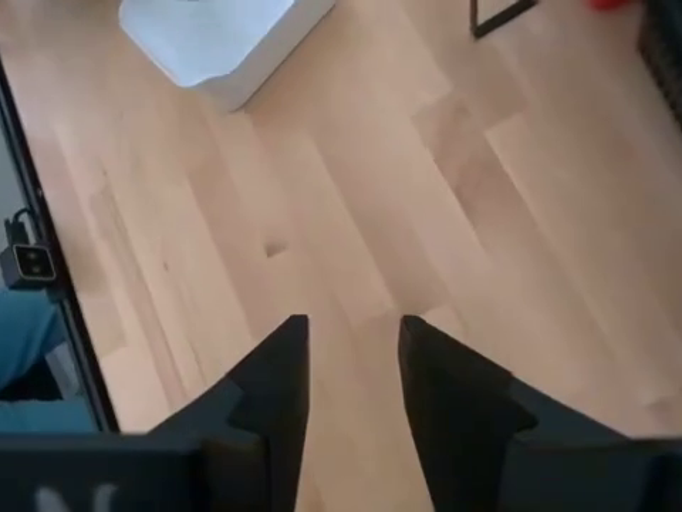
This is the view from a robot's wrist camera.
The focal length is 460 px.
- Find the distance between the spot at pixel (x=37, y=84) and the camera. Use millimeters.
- 574 millimeters.
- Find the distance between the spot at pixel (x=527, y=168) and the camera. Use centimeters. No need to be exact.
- 42 centimeters.
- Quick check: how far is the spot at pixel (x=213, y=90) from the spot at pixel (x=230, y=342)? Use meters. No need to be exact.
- 0.26 meters.
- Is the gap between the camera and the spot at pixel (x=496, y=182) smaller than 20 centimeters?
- No.
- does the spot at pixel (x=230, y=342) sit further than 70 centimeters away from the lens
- No.
